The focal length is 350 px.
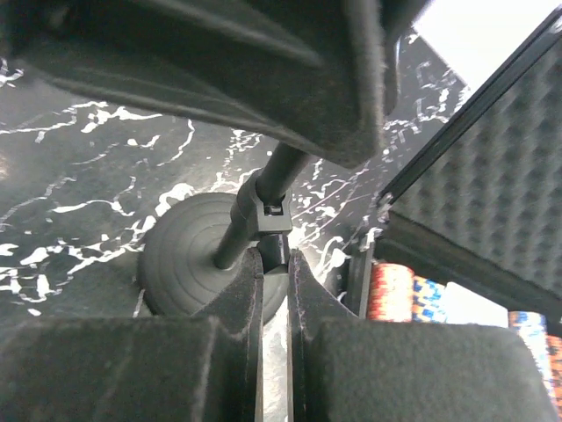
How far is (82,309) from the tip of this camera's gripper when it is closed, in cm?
15.8

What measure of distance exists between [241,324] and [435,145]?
0.262 metres

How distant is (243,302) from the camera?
0.289 ft

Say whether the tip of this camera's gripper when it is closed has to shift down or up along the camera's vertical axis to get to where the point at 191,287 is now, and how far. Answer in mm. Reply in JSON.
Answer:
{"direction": "down", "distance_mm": 33}

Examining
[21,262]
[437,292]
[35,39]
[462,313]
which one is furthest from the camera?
[462,313]

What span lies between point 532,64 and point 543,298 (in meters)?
0.284

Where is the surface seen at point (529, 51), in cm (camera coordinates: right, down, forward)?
(17.0, -11.1, 23.3)

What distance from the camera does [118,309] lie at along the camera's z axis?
23.5 cm

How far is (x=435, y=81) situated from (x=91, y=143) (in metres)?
0.504

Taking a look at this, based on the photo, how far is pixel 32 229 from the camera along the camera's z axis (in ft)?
0.752

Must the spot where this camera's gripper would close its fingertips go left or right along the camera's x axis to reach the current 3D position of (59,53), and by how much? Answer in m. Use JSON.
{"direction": "left", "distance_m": 0.037}

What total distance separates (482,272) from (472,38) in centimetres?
39.9

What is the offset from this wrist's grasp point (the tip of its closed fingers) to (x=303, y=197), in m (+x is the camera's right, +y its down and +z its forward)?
(0.023, -0.037, 0.192)

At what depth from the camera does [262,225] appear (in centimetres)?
13.0

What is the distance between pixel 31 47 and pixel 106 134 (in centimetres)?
24.3

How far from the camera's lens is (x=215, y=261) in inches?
9.98

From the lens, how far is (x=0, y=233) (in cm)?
22.1

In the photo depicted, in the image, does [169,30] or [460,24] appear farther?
[460,24]

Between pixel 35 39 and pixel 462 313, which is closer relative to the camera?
pixel 35 39

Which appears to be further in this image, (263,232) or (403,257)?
(403,257)

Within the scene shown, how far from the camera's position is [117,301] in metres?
0.237

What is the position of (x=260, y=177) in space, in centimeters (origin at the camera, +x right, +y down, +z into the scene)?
(-0.8, -1.4, 13.0)

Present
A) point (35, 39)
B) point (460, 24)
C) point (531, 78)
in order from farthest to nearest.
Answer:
1. point (460, 24)
2. point (531, 78)
3. point (35, 39)

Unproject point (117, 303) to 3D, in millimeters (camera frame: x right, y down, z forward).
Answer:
(-113, 62, 236)

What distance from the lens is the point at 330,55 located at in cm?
6.4

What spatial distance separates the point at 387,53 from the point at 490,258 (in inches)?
14.34

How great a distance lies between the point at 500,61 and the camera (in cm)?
54.2
